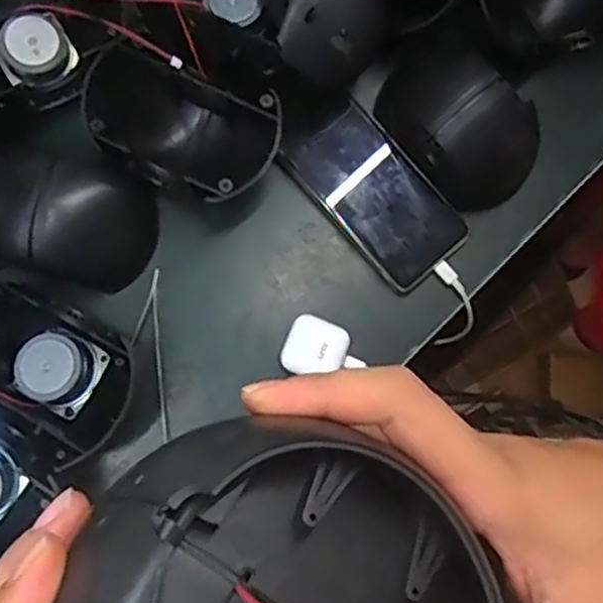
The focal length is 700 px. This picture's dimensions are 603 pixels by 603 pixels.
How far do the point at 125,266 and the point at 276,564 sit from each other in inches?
14.17

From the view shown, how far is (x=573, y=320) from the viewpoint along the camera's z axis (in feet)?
4.430

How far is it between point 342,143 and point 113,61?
0.174 meters

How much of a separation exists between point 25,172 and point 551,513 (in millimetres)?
396

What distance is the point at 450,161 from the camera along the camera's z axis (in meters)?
0.507

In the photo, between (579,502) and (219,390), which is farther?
(219,390)

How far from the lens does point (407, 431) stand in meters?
0.216

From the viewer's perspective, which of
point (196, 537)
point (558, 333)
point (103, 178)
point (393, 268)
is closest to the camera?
point (196, 537)

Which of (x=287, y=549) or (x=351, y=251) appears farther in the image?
(x=351, y=251)

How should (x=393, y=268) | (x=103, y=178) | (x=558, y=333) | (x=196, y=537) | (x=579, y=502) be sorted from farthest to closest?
(x=558, y=333), (x=393, y=268), (x=103, y=178), (x=579, y=502), (x=196, y=537)

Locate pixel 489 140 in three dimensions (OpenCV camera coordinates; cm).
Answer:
(13.7, -11.7, 50.5)

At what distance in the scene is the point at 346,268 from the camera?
534 millimetres

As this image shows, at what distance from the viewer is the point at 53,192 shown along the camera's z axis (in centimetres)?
46.5

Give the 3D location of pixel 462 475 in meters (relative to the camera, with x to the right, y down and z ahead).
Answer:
(0.049, 0.053, 0.215)

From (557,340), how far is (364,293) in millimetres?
900

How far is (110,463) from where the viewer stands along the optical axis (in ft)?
1.640

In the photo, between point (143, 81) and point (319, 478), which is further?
point (143, 81)

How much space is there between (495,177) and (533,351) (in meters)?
0.854

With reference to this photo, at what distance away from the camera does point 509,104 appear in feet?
1.636

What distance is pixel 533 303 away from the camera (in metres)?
1.251

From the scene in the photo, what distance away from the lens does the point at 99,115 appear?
0.476 meters

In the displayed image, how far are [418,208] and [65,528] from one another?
0.388 metres

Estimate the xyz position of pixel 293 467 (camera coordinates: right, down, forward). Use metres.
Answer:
(-0.002, 0.050, 0.211)
